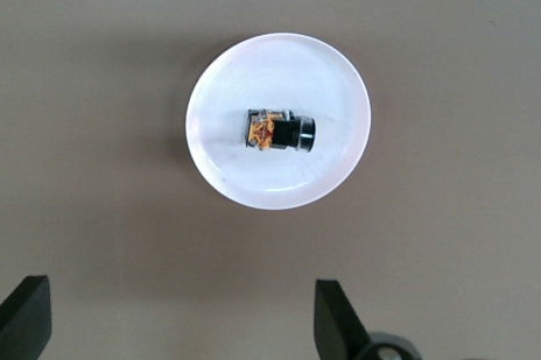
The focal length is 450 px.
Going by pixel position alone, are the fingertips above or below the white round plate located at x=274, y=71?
Below
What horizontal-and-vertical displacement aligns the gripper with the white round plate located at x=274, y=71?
Right by 3 inches, then up by 3 inches
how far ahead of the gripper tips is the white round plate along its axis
Around 12 inches
